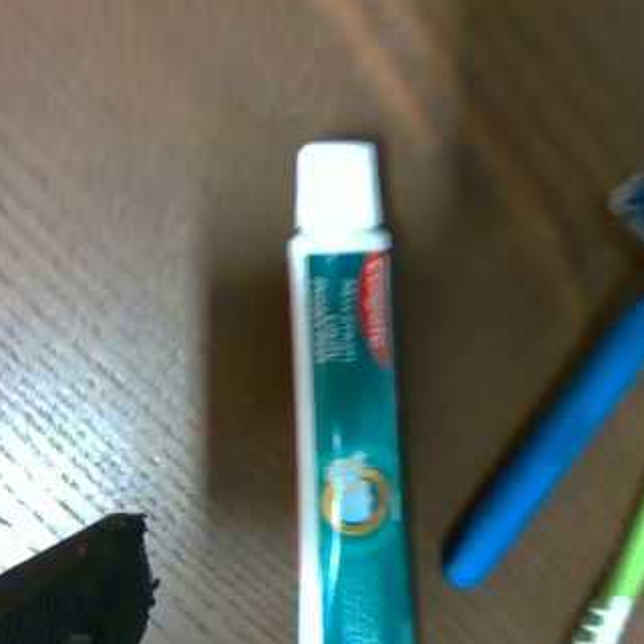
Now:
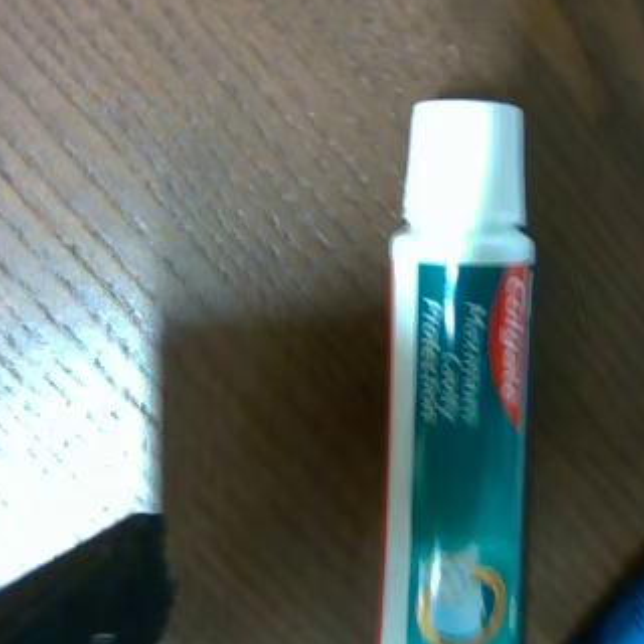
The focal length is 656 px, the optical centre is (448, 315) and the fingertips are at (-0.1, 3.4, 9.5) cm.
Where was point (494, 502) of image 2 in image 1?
[375, 421]
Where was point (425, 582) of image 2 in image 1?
[329, 481]
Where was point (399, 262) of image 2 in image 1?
[294, 255]
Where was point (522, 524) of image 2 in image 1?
[399, 439]
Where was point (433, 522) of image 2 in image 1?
[332, 436]
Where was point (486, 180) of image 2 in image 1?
[353, 196]
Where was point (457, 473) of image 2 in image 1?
[346, 400]
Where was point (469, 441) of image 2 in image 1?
[352, 377]
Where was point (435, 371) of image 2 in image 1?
[324, 327]
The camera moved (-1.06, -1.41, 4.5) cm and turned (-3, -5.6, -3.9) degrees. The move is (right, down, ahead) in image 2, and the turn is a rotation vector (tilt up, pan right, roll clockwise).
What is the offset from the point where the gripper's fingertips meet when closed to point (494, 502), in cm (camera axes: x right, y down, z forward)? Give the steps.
Same point in image 1: (375, 421)
Lens distortion: small
With the camera's turn undone = (375, 421) rotated by (3, 5.6, 3.9) degrees = (434, 382)
Shift in y = 382 - 502 = -120 px
Pixels from centre = 382 - 315 = 67 px
Depth = (focal length · move down - pixels from centre · move ahead) / shift = (656 · (-1.41) - 67 · 4.5) / (-120) = (-924.96 - 301.5) / (-120) = -1226.46 / (-120) = 10.2 cm
Right of the camera = (x - centre x) · depth / focal length = (494 - 448) · 10.2 / 656 = 0.7 cm
Down from the camera = (y - centre y) · depth / focal length = (502 - 315) · 10.2 / 656 = 2.9 cm
Offset = (right, down, depth) - fingertips = (0.7, 2.9, 10.2) - (-0.1, 3.4, 9.5) = (0.8, -0.5, 0.7) cm
Between the fingers? maybe
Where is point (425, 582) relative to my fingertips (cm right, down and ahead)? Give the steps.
Same point in image 1: (329, 481)
Lens distortion: small
With the camera's turn undone = (329, 481) rotated by (3, 5.6, 3.9) degrees = (386, 437)
Shift in y = 437 - 582 = -145 px
Pixels from centre = 437 - 315 = 122 px
Depth = (focal length · move down - pixels from centre · move ahead) / shift = (656 · (-1.41) - 122 · 4.5) / (-145) = (-924.96 - 549) / (-145) = -1473.96 / (-145) = 10.2 cm
Right of the camera = (x - centre x) · depth / focal length = (425 - 448) · 10.2 / 656 = -0.4 cm
Down from the camera = (y - centre y) · depth / focal length = (582 - 315) · 10.2 / 656 = 4.2 cm
Offset = (right, down, depth) - fingertips = (-0.4, 4.2, 10.2) - (-0.1, 3.4, 9.5) = (-0.3, 0.8, 0.7) cm
Between the fingers? yes
